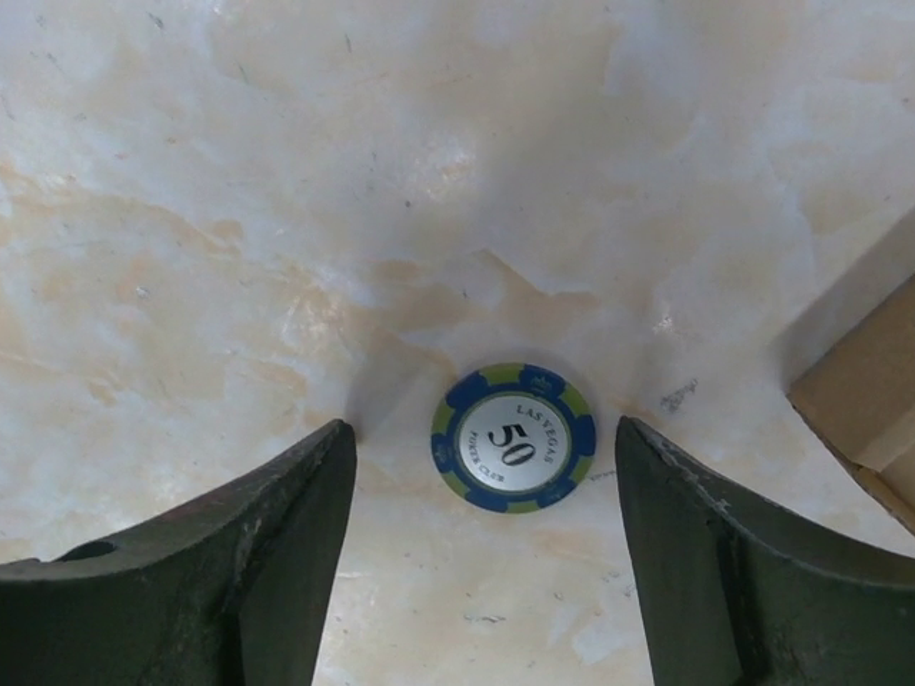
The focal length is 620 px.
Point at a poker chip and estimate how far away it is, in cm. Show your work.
Location: (512, 428)
Edges: (432, 438), (595, 438)
Span in the image = 595 - 432 = 163 px
Physical span ≈ 3.9 cm
Depth = focal length * physical span / span in the image = 620 * 3.9 / 163 = 14.8 cm
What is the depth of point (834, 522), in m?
0.16
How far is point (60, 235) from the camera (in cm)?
13.6
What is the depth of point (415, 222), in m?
0.13
